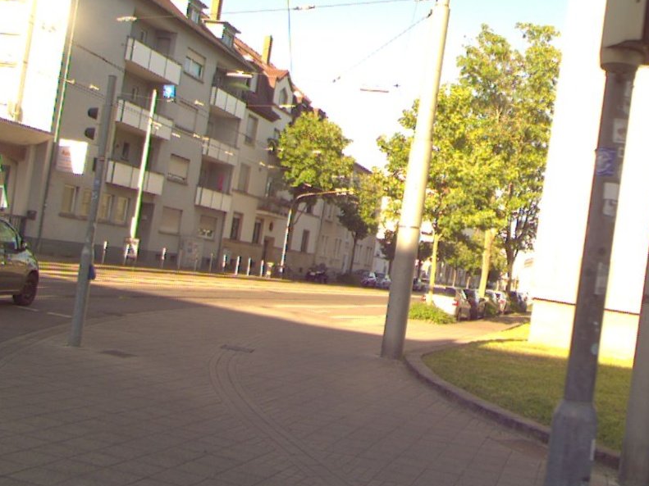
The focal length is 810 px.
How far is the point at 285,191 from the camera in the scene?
61.2 meters

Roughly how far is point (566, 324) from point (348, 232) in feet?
182

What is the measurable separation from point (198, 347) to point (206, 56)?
121 ft

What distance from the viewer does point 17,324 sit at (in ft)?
41.1

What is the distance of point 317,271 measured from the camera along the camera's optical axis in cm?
6148

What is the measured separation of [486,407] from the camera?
9.48 metres

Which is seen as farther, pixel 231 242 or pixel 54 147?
pixel 231 242

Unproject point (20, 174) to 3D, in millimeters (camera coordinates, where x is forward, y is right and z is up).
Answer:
(35900, -12629, 2764)

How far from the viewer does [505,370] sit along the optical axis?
1398cm

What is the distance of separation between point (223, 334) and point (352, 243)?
63.4 metres

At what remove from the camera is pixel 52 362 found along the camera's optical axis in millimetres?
9502

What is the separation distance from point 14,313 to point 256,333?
457cm

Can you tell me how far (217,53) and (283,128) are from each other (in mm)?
11377

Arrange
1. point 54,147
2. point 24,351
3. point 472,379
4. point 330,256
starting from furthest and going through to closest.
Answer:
point 330,256 → point 54,147 → point 472,379 → point 24,351

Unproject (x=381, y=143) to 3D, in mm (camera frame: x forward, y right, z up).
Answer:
(29818, 2145, 3510)

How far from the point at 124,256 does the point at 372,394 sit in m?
30.3

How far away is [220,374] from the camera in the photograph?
1042 cm

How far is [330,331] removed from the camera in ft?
63.9

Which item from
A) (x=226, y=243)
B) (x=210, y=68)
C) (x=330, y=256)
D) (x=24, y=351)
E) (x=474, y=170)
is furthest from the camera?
(x=330, y=256)

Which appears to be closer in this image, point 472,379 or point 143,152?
point 472,379

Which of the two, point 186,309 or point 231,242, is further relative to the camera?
point 231,242

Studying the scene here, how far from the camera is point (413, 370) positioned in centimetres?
1273

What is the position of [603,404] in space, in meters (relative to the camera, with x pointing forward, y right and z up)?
(11.03, 3.94, -2.20)
